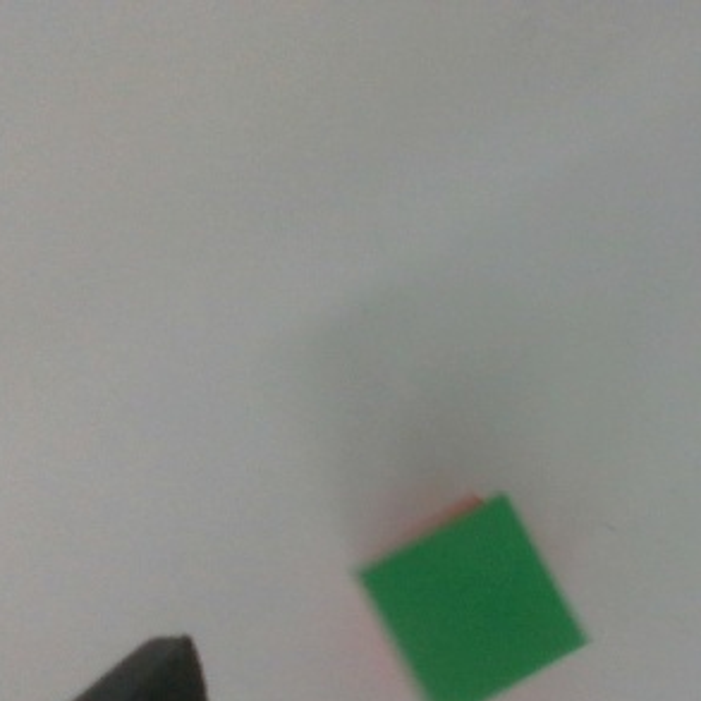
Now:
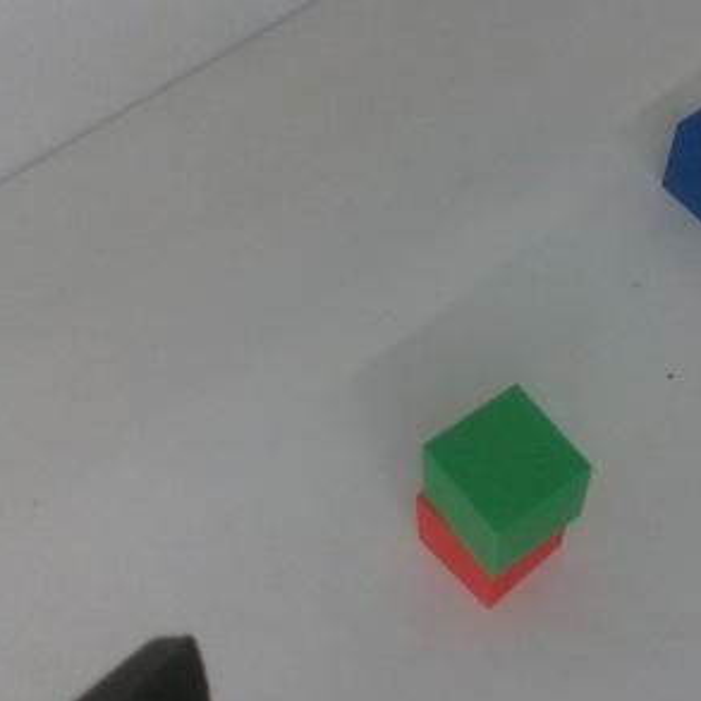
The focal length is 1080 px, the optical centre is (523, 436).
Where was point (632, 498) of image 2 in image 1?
[655, 573]
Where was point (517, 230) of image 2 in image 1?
[576, 139]
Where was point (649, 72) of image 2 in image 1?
out of view
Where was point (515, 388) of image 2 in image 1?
[497, 525]
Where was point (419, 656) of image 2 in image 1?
out of view
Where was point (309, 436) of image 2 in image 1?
[243, 410]
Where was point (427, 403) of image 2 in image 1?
[407, 386]
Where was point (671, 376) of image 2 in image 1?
out of view
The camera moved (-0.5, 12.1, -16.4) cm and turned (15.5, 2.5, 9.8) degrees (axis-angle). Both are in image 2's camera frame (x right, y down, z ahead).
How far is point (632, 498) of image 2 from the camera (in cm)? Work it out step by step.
Match in image 1: (655, 573)
Lens distortion: small
Corrected for the turn = (655, 573) rotated by (-15.5, -2.5, -9.8) degrees = (664, 862)
Shift in y = 862 - 498 = 364 px
Pixels from centre = 862 - 436 = 426 px
Depth = (focal length × move down - pixels from centre × move ahead) / shift = (1080 × 12.1 - 426 × (-16.4)) / 364 = (13068 - (-6986.4)) / 364 = 20054.4 / 364 = 55.1 cm
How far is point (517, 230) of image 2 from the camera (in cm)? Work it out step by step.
Match in image 1: (576, 139)
Lens distortion: small
Corrected for the turn = (576, 139) rotated by (-15.5, -2.5, -9.8) degrees = (503, 437)
Shift in y = 437 - 230 = 207 px
Pixels from centre = 437 - 436 = 1 px
Depth = (focal length × move down - pixels from centre × move ahead) / shift = (1080 × 12.1 - 1 × (-16.4)) / 207 = (13068 - (-16.4)) / 207 = 13084.4 / 207 = 63.2 cm
